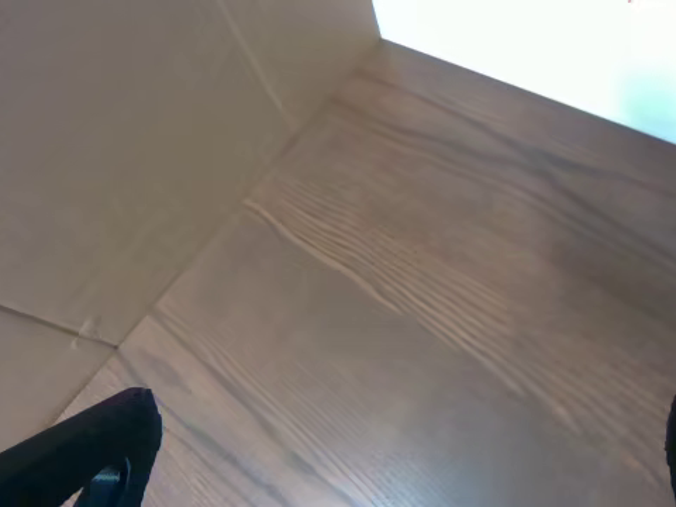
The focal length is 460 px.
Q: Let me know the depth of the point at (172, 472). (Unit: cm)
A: It's about 54.6 cm away.
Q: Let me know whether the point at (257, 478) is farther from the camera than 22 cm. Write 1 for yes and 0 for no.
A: 1
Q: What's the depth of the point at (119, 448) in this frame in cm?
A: It's roughly 8.6 cm from the lens.
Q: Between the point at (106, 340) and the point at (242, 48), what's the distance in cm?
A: Looks like 41.1 cm.
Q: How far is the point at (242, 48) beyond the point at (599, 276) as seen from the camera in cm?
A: 7.3 cm.
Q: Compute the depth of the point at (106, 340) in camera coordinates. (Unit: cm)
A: Maybe 62.1 cm.
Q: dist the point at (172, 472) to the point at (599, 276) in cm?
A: About 53.8 cm apart.
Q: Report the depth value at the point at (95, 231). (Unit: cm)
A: It's about 53.4 cm away.
